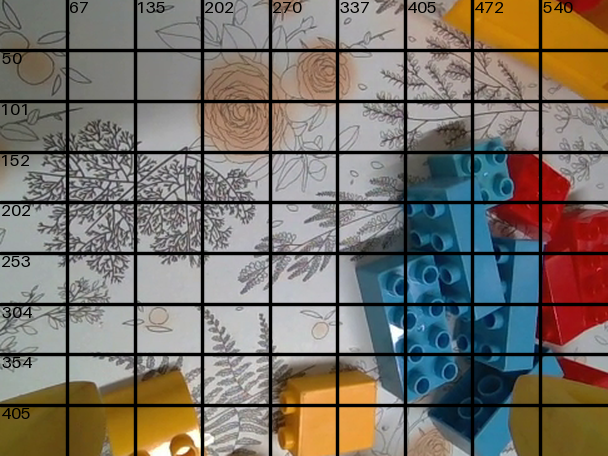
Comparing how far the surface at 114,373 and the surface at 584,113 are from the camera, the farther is the surface at 584,113.
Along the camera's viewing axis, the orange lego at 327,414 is eight inches out.
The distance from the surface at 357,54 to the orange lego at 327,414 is six inches.
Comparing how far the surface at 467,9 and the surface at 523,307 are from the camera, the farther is the surface at 523,307.
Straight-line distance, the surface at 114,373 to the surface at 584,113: eleven inches.
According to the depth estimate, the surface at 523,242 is nine inches from the camera.
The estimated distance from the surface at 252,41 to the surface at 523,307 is seven inches.
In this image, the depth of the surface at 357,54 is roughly nine inches.
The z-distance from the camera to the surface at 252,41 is eight inches.
